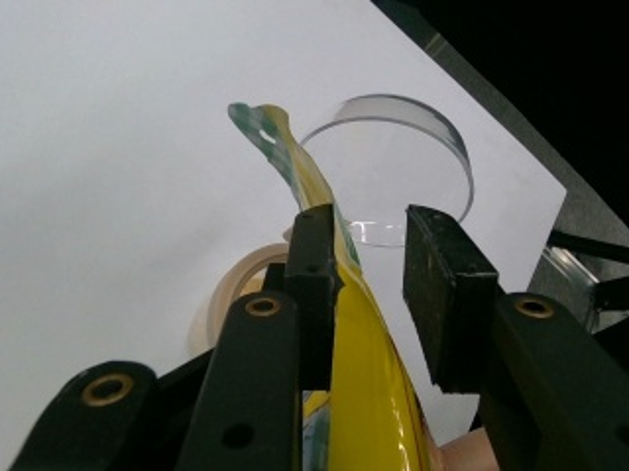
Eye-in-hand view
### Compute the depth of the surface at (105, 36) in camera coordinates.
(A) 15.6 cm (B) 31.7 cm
(B)

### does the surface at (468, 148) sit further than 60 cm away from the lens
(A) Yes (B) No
(B)

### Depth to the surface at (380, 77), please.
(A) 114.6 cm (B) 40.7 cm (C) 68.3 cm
(B)

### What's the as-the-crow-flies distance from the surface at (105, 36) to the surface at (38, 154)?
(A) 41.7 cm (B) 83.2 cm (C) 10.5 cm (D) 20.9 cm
(C)

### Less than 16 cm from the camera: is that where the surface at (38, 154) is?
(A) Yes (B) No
(B)

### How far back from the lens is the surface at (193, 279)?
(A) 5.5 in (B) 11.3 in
(B)

